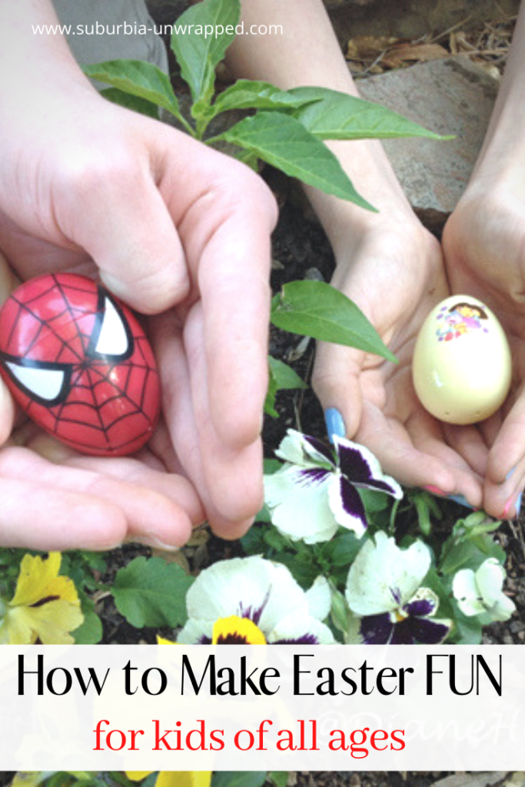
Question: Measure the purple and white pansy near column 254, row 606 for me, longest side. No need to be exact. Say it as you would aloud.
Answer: Fifty-eight millimetres

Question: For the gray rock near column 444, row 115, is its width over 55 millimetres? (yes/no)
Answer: Yes

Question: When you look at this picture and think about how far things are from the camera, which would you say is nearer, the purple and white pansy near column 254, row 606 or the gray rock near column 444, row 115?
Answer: The purple and white pansy

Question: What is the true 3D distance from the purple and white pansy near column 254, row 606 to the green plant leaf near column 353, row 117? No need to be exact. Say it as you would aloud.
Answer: Two hundred eighteen millimetres

